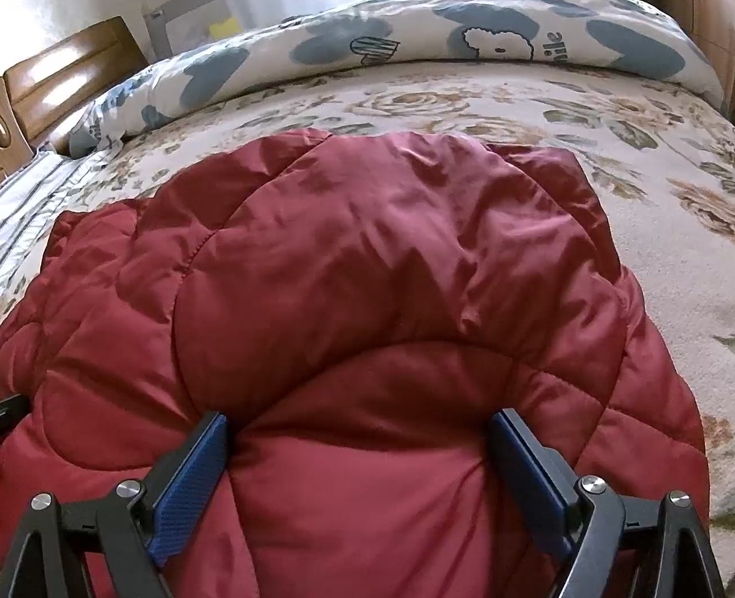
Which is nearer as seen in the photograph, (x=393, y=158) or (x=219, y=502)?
(x=219, y=502)

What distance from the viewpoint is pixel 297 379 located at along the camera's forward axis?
0.111 meters

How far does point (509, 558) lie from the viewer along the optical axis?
77 mm

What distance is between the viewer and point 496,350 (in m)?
0.111

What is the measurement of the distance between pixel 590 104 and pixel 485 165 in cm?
46.8

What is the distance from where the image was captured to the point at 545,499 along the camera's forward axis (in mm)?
68

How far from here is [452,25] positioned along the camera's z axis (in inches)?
21.92

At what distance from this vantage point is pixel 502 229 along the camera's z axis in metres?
0.126

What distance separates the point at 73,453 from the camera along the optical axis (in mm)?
92

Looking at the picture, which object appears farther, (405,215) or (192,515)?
(405,215)

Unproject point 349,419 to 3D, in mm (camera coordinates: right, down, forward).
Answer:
(-6, 37, 104)

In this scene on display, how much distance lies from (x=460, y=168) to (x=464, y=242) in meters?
0.045

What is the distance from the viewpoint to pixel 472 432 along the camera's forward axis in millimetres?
107

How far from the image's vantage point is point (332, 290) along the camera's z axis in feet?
0.373

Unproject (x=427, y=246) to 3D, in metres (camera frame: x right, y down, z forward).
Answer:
(0.021, -0.018, 0.118)

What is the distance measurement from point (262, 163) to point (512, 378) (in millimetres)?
154

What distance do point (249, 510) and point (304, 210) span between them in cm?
10.9

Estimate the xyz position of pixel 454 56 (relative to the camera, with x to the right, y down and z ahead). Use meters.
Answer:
(0.187, -0.518, 0.600)

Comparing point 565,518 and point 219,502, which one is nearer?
point 565,518

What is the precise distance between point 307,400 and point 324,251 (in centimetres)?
5.0

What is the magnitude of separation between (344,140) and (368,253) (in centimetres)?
8.1

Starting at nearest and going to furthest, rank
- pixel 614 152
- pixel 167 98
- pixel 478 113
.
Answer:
pixel 614 152 → pixel 478 113 → pixel 167 98

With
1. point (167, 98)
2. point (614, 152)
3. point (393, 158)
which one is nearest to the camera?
point (393, 158)
